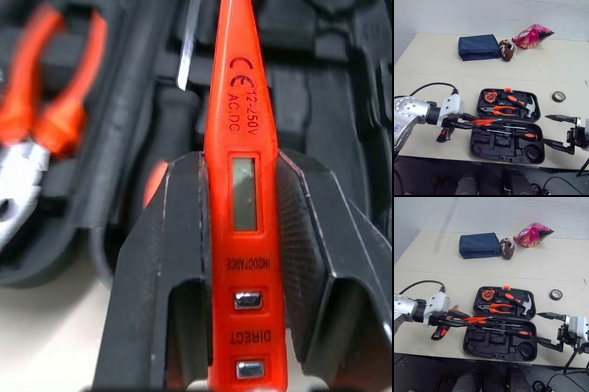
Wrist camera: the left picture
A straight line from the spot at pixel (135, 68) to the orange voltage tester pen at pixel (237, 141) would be 13 centimeters long.
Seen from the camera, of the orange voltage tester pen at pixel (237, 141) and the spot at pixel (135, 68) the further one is the spot at pixel (135, 68).
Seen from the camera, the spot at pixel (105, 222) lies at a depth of 17 centimeters.
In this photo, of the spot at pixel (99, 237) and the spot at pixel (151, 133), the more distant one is the spot at pixel (151, 133).
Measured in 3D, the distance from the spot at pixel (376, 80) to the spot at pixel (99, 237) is 16 centimeters.
